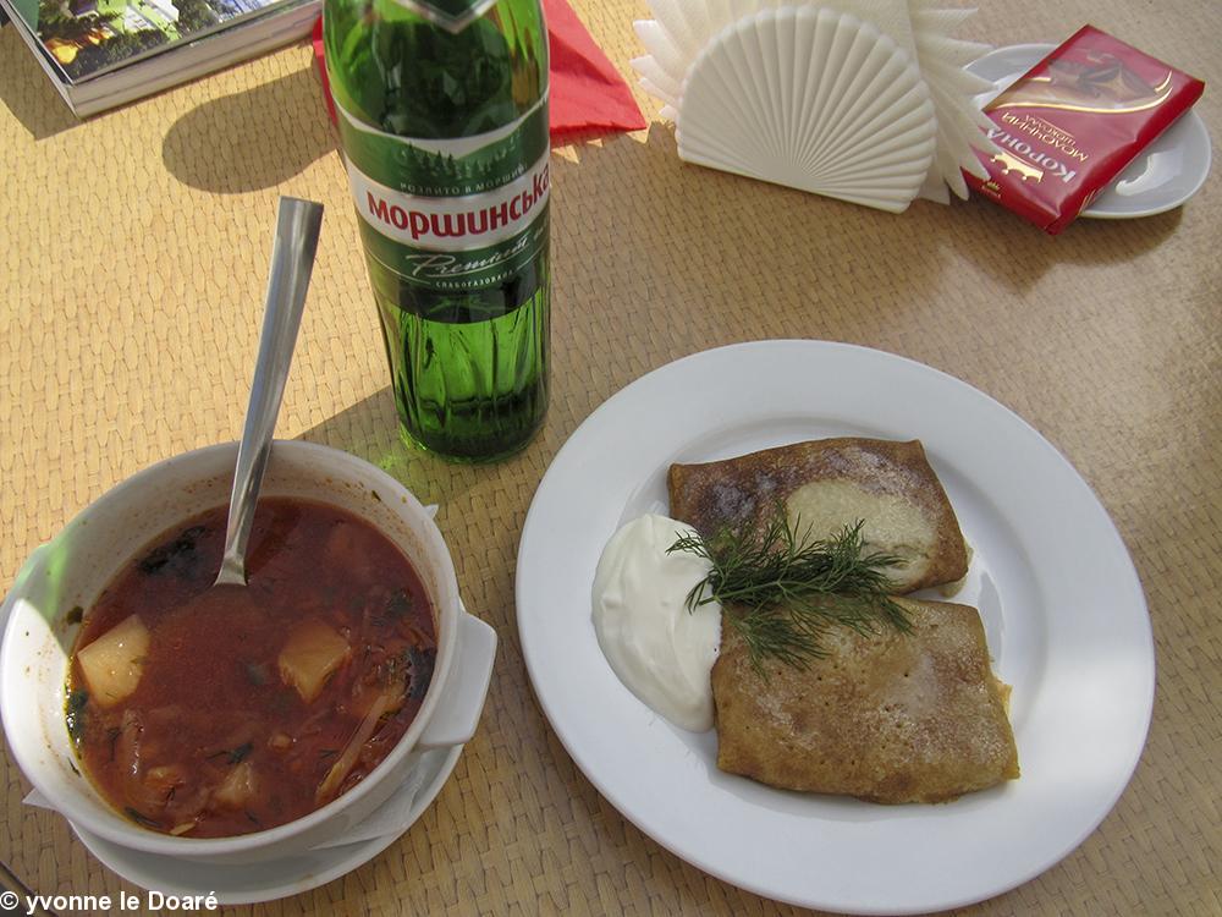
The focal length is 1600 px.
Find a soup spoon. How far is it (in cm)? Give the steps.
Position in the image: (269, 369)
Edges: (229, 582), (306, 201)
Span in the image = sqrt((306 - 229)^2 + (582 - 201)^2) = 389 px
Real span ≈ 14.0 cm
Depth = focal length * real span / span in the image = 1600 * 14.0 / 389 = 57.6 cm
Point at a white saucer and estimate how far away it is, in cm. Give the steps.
Position in the image: (1146, 171)
Edges: (983, 56), (1193, 193)
Span in the image = sqrt((1193 - 983)^2 + (193 - 56)^2) = 251 px
Real span ≈ 12.2 cm
Depth = focal length * real span / span in the image = 1600 * 12.2 / 251 = 77.8 cm
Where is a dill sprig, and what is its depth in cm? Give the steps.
Position in the image: (794, 587)
Edges: (667, 553), (902, 609)
Span in the image = sqrt((902 - 667)^2 + (609 - 553)^2) = 242 px
Real span ≈ 9.2 cm
Depth = focal length * real span / span in the image = 1600 * 9.2 / 242 = 60.8 cm
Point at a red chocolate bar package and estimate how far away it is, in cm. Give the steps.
Position in the image: (1077, 126)
Edges: (991, 197), (1157, 60)
Span in the image = sqrt((1157 - 991)^2 + (197 - 60)^2) = 215 px
Real span ≈ 10.3 cm
Depth = focal length * real span / span in the image = 1600 * 10.3 / 215 = 76.7 cm
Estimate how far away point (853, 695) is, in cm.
59.5
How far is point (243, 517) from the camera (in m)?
0.58
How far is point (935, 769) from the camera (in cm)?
58.0
